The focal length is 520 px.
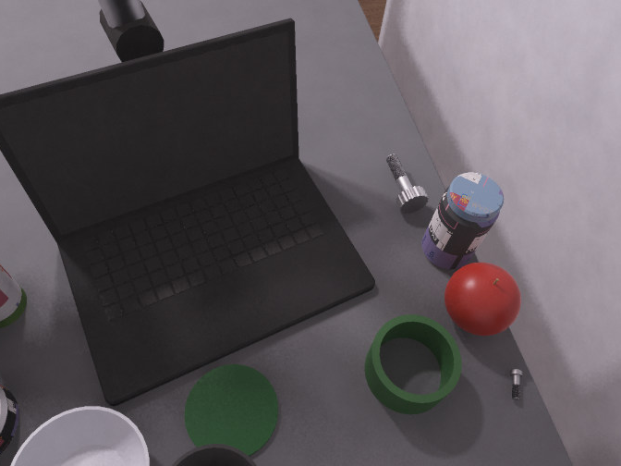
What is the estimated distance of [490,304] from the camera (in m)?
0.542

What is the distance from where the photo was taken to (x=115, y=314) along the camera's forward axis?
569 millimetres

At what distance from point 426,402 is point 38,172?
45.2cm

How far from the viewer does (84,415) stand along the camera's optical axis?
498mm

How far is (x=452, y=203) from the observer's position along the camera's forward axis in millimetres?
552

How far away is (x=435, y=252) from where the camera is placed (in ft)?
2.031

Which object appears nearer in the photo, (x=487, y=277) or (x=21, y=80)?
(x=487, y=277)

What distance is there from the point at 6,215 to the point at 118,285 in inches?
7.18

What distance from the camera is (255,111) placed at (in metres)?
0.614

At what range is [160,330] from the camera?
564 mm

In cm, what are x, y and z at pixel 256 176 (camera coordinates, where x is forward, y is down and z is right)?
(68.1, -7.4, -7.0)

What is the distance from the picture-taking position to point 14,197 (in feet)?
2.148

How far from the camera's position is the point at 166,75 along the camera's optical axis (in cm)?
52.9

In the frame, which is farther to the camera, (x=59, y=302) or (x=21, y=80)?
(x=21, y=80)

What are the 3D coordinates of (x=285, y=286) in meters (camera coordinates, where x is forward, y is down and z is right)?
(0.601, 0.061, -0.029)

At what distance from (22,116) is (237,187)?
25.6 centimetres

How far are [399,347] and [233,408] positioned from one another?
0.192 metres

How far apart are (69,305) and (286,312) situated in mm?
242

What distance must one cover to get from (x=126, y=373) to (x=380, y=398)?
0.862 ft

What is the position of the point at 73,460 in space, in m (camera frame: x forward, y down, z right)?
(0.499, 0.217, -0.225)
